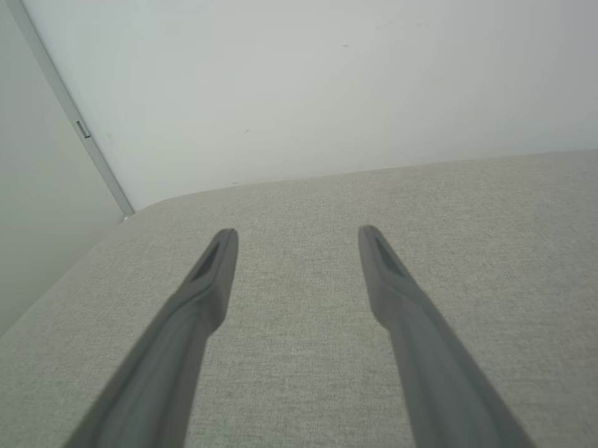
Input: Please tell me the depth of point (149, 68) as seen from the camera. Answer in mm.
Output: Around 572 mm.
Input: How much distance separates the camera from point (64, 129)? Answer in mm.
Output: The camera is 611 mm from point (64, 129).
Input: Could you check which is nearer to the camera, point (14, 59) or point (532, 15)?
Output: Point (532, 15), I think.
